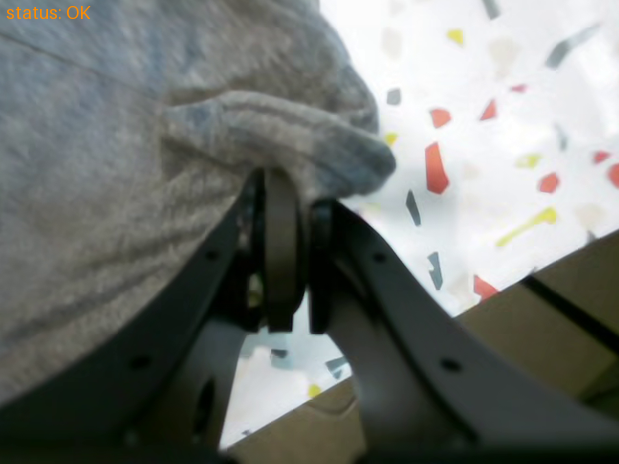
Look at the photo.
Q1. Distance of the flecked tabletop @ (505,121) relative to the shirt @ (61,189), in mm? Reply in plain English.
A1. Straight-line distance, the shirt @ (61,189) to the flecked tabletop @ (505,121): 175 mm.

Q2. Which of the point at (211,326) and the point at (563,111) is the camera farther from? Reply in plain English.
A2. Of the point at (211,326) and the point at (563,111), the camera is farther from the point at (563,111).

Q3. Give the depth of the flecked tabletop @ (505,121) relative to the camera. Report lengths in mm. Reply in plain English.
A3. In this image, the depth of the flecked tabletop @ (505,121) is roughly 154 mm.

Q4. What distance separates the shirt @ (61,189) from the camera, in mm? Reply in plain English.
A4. Looking through the camera, the shirt @ (61,189) is about 135 mm away.

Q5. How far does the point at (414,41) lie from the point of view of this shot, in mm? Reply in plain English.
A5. Seen from the camera, the point at (414,41) lies at a depth of 144 mm.

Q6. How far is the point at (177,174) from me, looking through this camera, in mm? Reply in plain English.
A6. The camera's distance to the point at (177,174) comes out to 136 mm.

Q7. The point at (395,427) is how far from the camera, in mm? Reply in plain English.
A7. The point at (395,427) sits 68 mm from the camera.

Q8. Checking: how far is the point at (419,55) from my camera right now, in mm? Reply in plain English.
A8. The depth at the point at (419,55) is 146 mm.

